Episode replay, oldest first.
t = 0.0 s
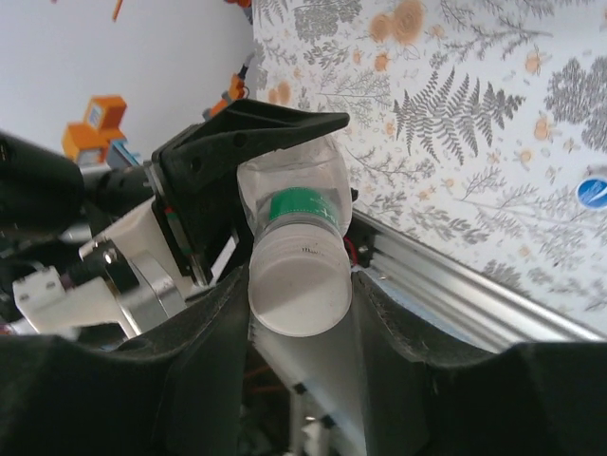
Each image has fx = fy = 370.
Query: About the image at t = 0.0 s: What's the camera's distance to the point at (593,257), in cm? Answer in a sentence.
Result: It's 32.5 centimeters away.
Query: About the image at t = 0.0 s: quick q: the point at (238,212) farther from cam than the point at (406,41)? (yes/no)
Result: no
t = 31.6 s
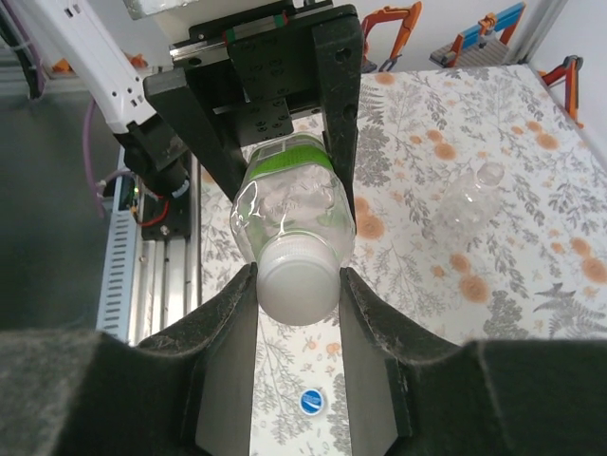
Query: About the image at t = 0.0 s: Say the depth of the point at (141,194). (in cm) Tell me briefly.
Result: Around 22.6 centimeters.
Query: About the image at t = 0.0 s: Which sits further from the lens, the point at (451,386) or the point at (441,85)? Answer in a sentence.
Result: The point at (441,85) is further away.
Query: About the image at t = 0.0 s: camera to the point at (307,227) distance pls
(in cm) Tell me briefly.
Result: Depth: 14.5 centimeters.
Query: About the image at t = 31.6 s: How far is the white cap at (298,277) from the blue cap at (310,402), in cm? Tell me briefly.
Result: Straight line: 34.9 centimeters.
